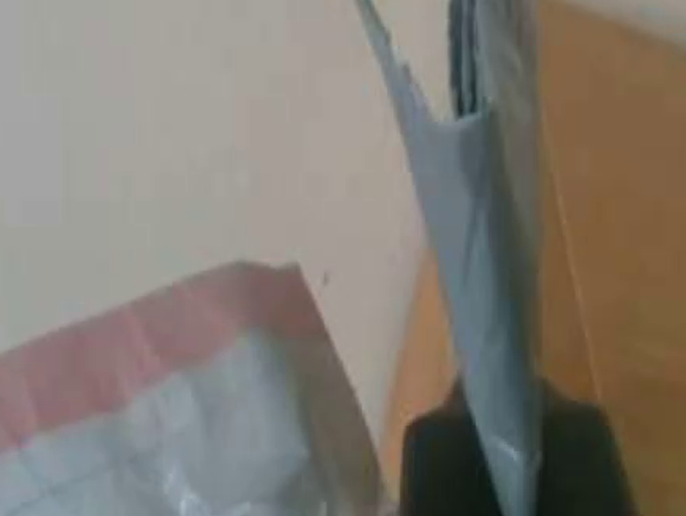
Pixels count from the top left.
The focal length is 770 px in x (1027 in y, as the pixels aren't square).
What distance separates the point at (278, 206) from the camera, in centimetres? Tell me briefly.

Estimated at 43.8cm.

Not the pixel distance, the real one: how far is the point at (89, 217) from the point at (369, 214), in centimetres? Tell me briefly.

About 15.5cm apart.

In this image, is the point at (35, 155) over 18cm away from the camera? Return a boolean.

True

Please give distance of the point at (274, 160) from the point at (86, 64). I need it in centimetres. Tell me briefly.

Estimated: 9.9cm.

